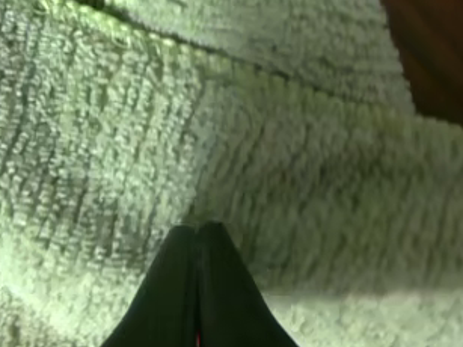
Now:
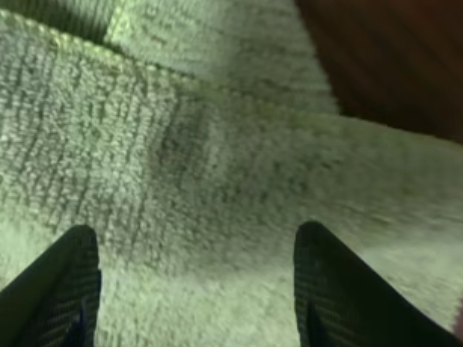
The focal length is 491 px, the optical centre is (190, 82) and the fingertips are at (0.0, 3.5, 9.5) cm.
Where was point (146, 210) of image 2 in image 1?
[158, 215]
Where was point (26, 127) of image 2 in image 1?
[5, 117]
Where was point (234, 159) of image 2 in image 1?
[270, 160]
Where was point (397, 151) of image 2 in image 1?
out of view
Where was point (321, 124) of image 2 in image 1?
[388, 124]
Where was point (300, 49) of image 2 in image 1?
[369, 16]
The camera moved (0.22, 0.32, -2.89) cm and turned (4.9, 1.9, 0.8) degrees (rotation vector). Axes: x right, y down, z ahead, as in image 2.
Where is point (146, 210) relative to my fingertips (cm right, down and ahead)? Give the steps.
Same point in image 1: (158, 215)
Lens distortion: small
Corrected for the turn = (158, 215) rotated by (-4.9, -1.9, -0.8) degrees = (143, 262)
Parallax in y = 262 - 210 = 52 px
Pixels from centre = 262 - 82 = 180 px
Depth = (focal length * move down - pixels from centre * move ahead) / parallax = (491 * 0.32 - 180 * (-2.89)) / 52 = (157.12 - (-520.2)) / 52 = 677.32 / 52 = 13.0 cm
Right of the camera = (x - centre x) * depth / focal length = (146 - 190) * 13.0 / 491 = -1.2 cm
Down from the camera = (y - centre y) * depth / focal length = (210 - 82) * 13.0 / 491 = 3.4 cm
From the fingertips = (right, down, depth) - fingertips = (-1.2, 3.4, 13.0) - (0.0, 3.5, 9.5) = (-1.2, -0.1, 3.5) cm
Between the fingers? no
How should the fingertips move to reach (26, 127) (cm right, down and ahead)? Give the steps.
Same point in image 1: (5, 117)
Lens distortion: small
Corrected for the turn = (5, 117) rotated by (-4.9, -1.9, -0.8) degrees = (-15, 163)
Parallax in x = -15 - 26 = -41 px
Pixels from centre = -15 - 190 = -205 px
Depth = (focal length * move right - pixels from centre * move ahead) / parallax = (491 * 0.22 - (-205) * (-2.89)) / (-41) = (108.02 - 592.45) / (-41) = -484.43 / (-41) = 11.8 cm
Right of the camera = (x - centre x) * depth / focal length = (26 - 190) * 11.8 / 491 = -3.9 cm
Down from the camera = (y - centre y) * depth / focal length = (127 - 82) * 11.8 / 491 = 1.1 cm
From the fingertips = (right, down, depth) - fingertips = (-3.9, 1.1, 11.8) - (0.0, 3.5, 9.5) = (-3.9, -2.4, 2.3) cm
Between the fingers? no
